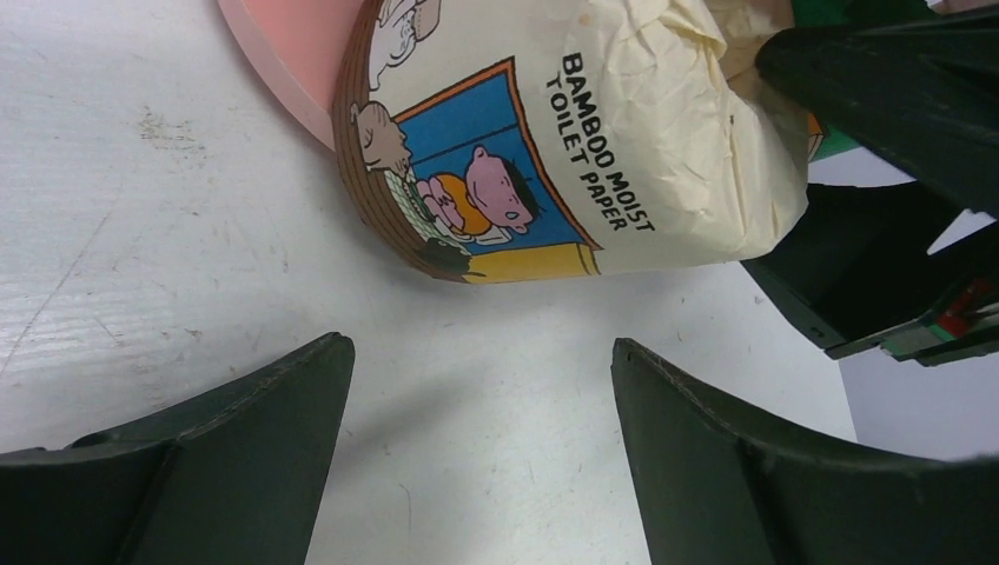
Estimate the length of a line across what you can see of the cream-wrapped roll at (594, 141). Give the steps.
True size ≈ 13.7 cm
Opposite edges: (337, 141), (807, 141)
Size in the image = 807 - 337 = 470 px
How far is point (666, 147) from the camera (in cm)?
10.0
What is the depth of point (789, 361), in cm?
48.1
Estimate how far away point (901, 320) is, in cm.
15.9
